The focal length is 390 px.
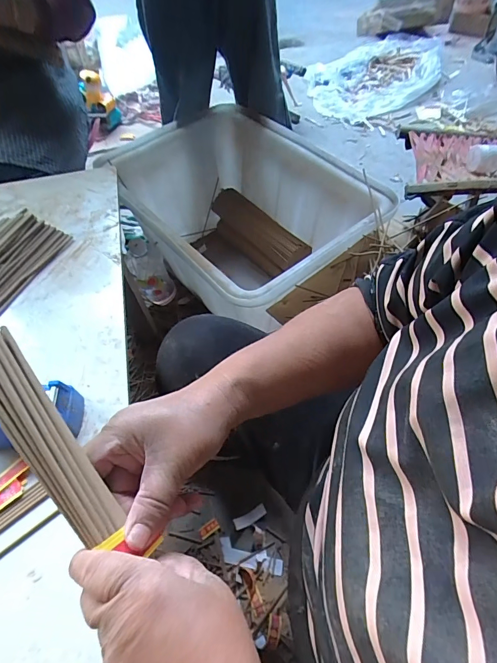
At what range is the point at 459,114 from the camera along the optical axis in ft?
4.790

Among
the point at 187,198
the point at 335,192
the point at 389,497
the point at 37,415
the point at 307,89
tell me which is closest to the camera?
the point at 389,497

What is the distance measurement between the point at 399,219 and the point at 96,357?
0.690 meters

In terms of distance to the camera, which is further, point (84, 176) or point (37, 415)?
point (84, 176)

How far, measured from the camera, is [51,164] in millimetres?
779

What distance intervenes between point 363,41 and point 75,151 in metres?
1.683

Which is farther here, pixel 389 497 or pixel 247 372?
pixel 247 372

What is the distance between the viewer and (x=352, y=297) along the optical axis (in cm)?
34.1

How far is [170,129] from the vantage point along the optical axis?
1010 millimetres

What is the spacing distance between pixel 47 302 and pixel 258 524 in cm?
54.6

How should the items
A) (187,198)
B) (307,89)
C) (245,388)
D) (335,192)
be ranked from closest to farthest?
(245,388)
(335,192)
(187,198)
(307,89)

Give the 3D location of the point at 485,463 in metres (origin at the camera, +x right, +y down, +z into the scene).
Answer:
(0.100, 0.056, 0.164)

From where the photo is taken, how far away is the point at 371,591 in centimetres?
17.9

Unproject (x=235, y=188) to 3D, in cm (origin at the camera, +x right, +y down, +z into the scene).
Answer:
(-3.6, -40.4, 109.3)

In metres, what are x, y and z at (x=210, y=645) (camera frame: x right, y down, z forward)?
(-0.018, 0.147, 0.181)

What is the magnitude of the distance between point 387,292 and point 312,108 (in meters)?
1.493

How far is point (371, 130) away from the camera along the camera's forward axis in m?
1.440

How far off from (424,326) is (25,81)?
975 millimetres

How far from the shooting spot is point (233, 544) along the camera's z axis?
723 millimetres

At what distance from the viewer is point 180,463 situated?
241 millimetres

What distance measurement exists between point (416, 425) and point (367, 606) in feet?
0.279

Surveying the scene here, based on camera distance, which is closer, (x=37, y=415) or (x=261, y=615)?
(x=37, y=415)

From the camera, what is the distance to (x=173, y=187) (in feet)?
3.405
